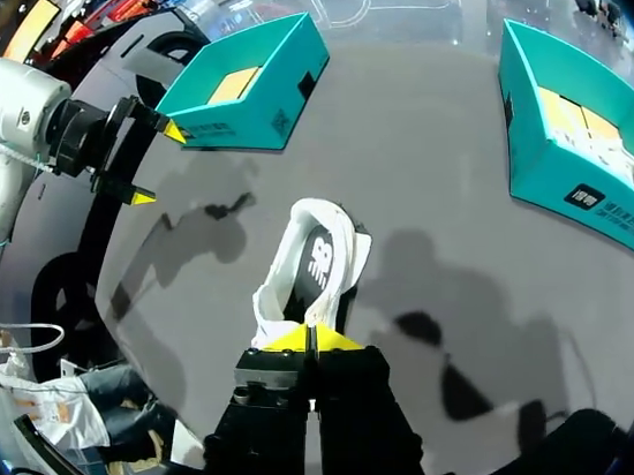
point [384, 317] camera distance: 11.8 in
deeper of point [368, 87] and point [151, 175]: point [151, 175]
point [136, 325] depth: 18.6 in
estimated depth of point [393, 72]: 15.7 in
